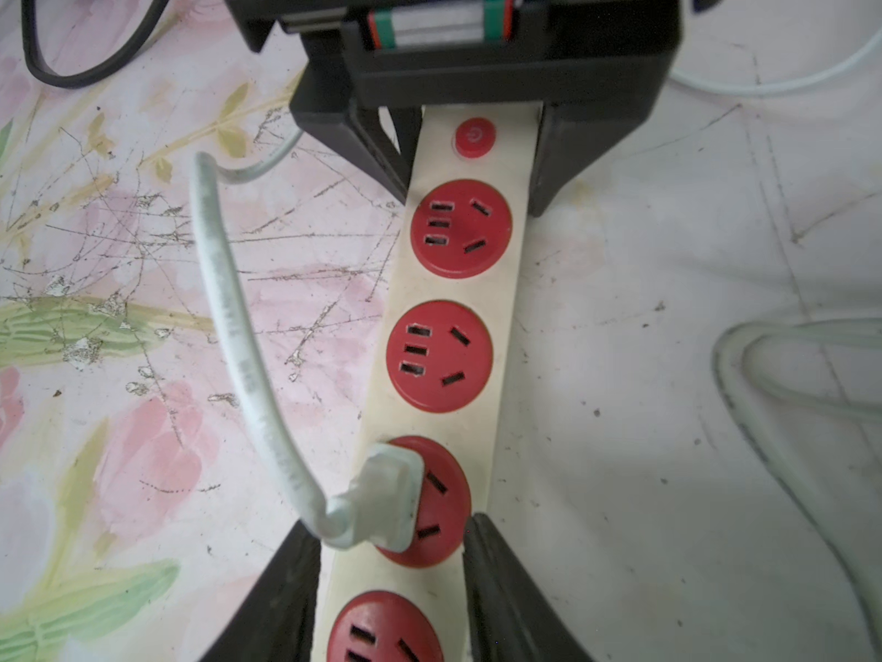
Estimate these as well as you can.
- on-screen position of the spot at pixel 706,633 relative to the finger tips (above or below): below
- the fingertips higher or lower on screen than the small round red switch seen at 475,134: lower
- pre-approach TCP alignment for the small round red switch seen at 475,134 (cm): right by 3.3 and up by 8.5
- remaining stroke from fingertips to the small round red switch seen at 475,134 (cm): 9.9
